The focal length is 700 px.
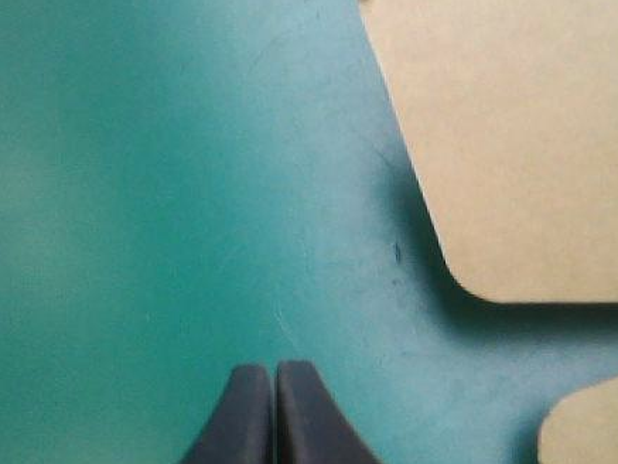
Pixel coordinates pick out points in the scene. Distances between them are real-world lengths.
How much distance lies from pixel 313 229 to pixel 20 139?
0.154 m

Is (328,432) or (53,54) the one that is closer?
(328,432)

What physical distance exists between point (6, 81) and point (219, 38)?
11.1 centimetres

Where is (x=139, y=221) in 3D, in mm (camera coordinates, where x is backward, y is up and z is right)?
(-314, 5, -77)

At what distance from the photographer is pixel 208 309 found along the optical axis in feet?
0.968

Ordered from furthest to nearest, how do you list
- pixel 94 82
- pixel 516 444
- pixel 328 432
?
1. pixel 94 82
2. pixel 516 444
3. pixel 328 432

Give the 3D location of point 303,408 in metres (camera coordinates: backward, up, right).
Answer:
(-0.099, -0.025, -0.001)

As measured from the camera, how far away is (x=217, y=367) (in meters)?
0.286

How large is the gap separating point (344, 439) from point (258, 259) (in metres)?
0.212

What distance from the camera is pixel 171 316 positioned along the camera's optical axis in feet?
0.971

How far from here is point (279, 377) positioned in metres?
0.110

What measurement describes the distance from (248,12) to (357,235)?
0.128 meters

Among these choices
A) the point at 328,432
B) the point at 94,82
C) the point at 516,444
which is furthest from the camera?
the point at 94,82

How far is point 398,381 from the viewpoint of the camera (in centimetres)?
27.7

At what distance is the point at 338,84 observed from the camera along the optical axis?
326 mm

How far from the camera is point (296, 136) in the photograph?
31.9cm

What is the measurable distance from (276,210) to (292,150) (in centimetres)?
2.9

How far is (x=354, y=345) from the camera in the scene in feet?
0.928

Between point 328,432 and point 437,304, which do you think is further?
point 437,304

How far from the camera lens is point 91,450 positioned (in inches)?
11.02

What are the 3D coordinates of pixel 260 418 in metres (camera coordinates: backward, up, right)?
(-0.096, -0.026, -0.007)

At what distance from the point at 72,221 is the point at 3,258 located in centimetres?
3.6
